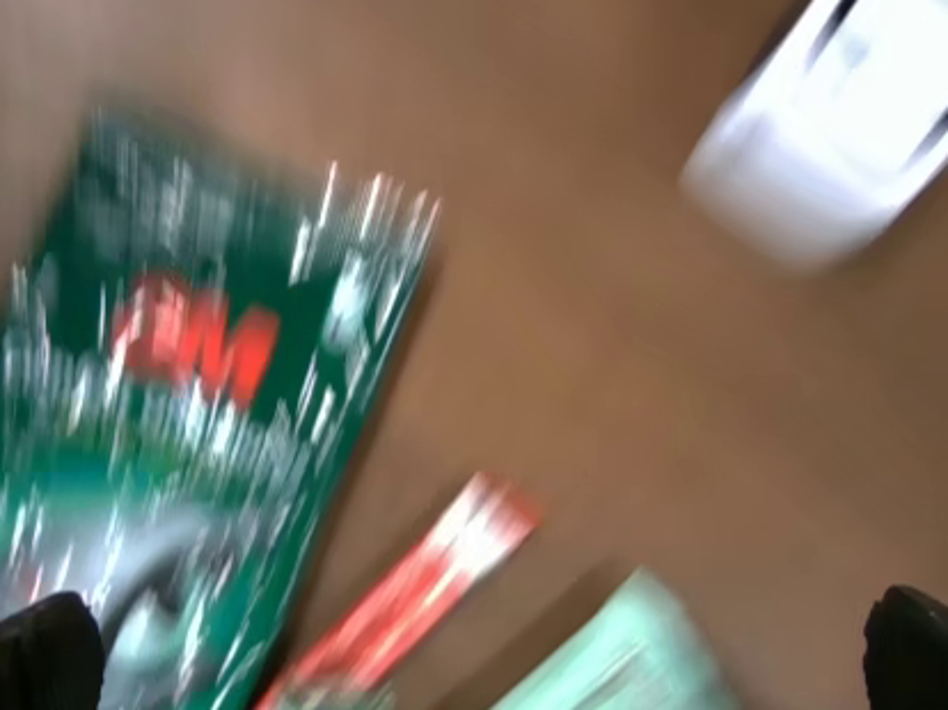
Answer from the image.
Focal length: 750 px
Input: What advance is still needed to bring the fingertips level with the dark green packet at (x=143, y=461)?
Output: 15.9 cm
Input: Compared with the jaws, is the dark green packet at (x=143, y=461) on the left or the right?
Output: left
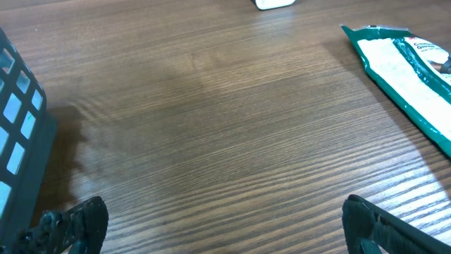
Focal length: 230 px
Input: What advance is still needed to bring the fingertips level with the packet at (x=406, y=62)?
Output: 24.3 cm
Input: Compared with the jaws, is the packet at (x=406, y=62) on the left or the right?
Output: right
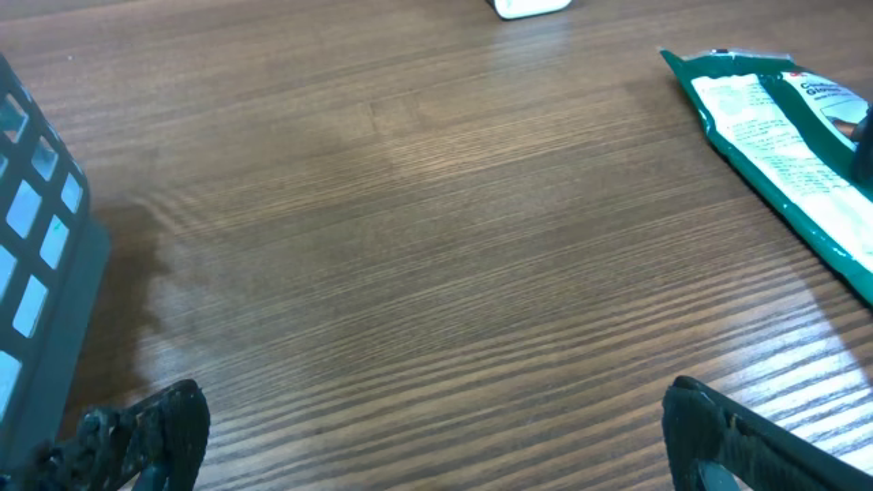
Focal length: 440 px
Input: What advance is still needed to bring the fingertips level with the packet at (x=783, y=120)?
Output: 24.4 cm
Input: Compared with the jaws, is the packet at (x=783, y=120) on the left or the right?
Output: right
